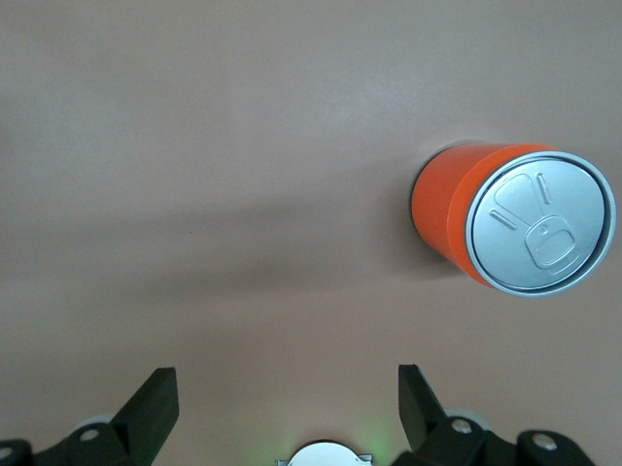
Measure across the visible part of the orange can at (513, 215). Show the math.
Actual size ≈ 16.7 cm
Edges: (513, 145), (513, 293)
Size in the image = 293 − 145 = 148 px
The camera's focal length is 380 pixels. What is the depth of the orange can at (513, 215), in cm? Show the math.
Distance from the camera = focal length × actual size ÷ size in the image = 380 × 16.7 ÷ 148 = 42.9 cm
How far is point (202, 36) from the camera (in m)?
0.548
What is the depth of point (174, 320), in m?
0.654
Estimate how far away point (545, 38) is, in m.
0.547
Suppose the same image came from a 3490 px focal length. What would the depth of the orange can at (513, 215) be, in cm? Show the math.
Distance from the camera = focal length × actual size ÷ size in the image = 3490 × 16.7 ÷ 148 = 393.8 cm
